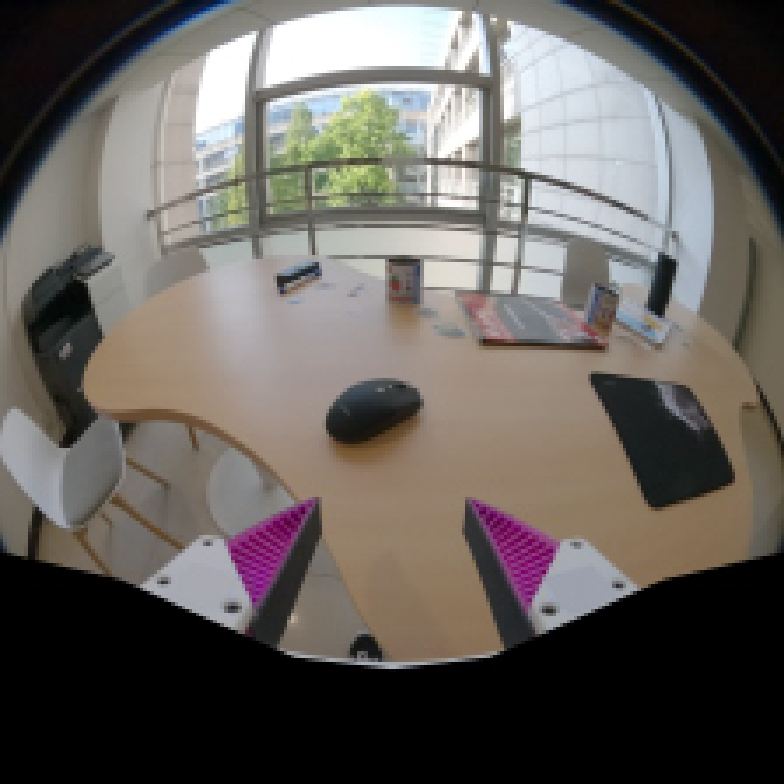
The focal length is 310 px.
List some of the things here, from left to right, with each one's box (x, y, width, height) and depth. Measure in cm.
white chair: [144, 248, 66, 204], 111.7 cm
black computer mouse: [326, 378, 98, 66], 31.4 cm
patterned can: [385, 256, 39, 48], 54.4 cm
magazine: [455, 290, 154, 60], 53.9 cm
white chair: [560, 238, 49, 70], 127.2 cm
patterned can: [584, 284, 36, 52], 51.9 cm
magazine: [616, 301, 56, 45], 58.9 cm

